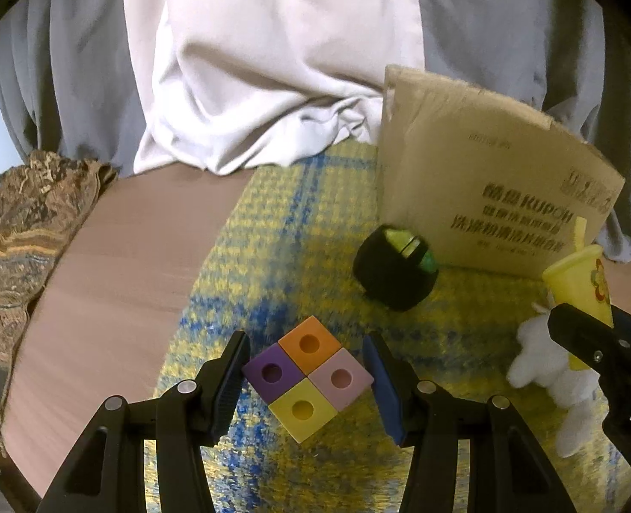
distance from the surface at (x=134, y=236) to the four-colour block at (x=308, y=376) is roughly 30.5 centimeters
distance from the surface at (x=458, y=368) to the surface at (x=169, y=248) is roughly 30.2 centimeters
distance from the surface at (x=301, y=233) to the yellow-blue mat at (x=292, y=244) is roughly 1.8 centimeters
distance from the surface at (x=314, y=158) to the surface at (x=288, y=303) is roughly 25.2 centimeters
Measured from the camera, the farther of the four-colour block at (x=308, y=376) and the surface at (x=458, y=368) is the surface at (x=458, y=368).
The camera sees the yellow-blue mat at (x=292, y=244) at a depth of 25.3 centimeters.
The depth of the surface at (x=120, y=205) is 34.1 centimeters.
From the viewpoint of this photo, the surface at (x=169, y=248) is 26.2 centimeters away.
